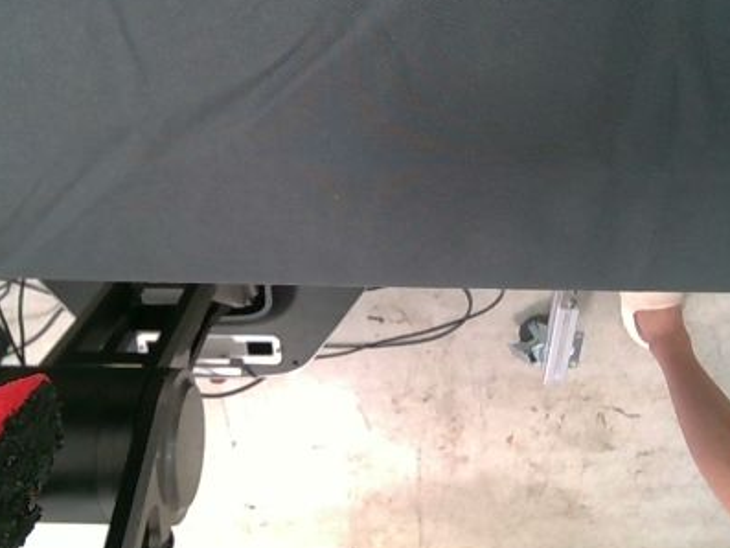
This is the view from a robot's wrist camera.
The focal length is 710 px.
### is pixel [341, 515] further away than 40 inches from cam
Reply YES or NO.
YES

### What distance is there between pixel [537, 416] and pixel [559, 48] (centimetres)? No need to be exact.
164 centimetres

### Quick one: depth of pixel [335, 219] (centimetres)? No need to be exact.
24 centimetres

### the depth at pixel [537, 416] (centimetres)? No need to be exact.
175 centimetres

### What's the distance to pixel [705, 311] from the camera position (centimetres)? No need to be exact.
152 centimetres

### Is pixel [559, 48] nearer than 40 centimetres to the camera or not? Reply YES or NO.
YES

